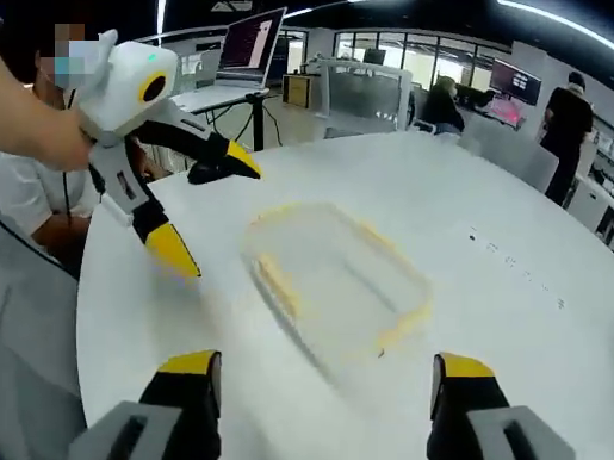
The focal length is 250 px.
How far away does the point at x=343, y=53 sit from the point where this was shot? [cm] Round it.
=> About 436 cm.
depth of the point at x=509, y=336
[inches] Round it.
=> About 8 in.
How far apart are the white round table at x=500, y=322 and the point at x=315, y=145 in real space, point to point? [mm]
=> About 584 mm.
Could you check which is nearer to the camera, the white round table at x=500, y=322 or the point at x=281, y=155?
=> The white round table at x=500, y=322.
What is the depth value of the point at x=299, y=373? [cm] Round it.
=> About 20 cm.
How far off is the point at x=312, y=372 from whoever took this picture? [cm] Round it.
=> About 20 cm.
